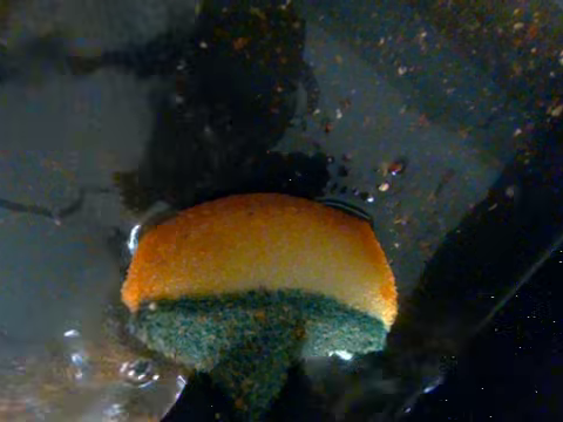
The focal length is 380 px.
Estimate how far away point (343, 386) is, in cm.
10.9
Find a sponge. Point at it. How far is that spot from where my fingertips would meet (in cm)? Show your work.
Where the fingertips would meet: pixel (248, 346), depth ≈ 9.5 cm
Sponge: pixel (257, 292), depth ≈ 7.5 cm
Forward = object depth − fingertip depth = 7.5 − 9.5 = -2.0 cm
Right of the fingertips ≈ 0.2 cm
Down from the fingertips ≈ -1.8 cm
Distance = √(forward² + right² + down²) = √((-2.0)² + 0.2² + (-1.8)²) = 2.7 cm
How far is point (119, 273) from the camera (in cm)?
9.6
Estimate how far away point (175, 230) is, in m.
0.088
